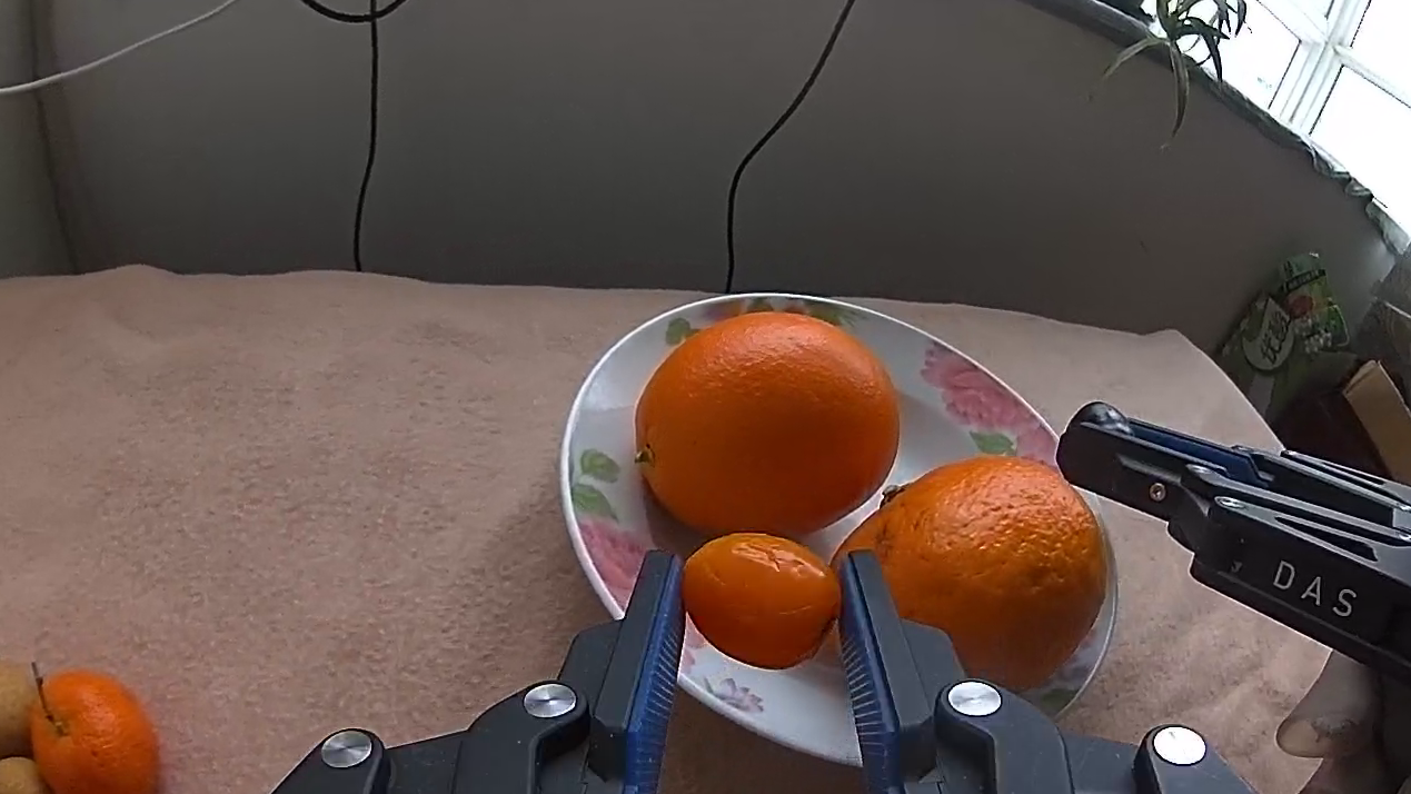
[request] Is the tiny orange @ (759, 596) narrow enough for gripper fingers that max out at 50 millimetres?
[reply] yes
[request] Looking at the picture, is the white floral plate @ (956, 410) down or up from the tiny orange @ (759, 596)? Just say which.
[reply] up
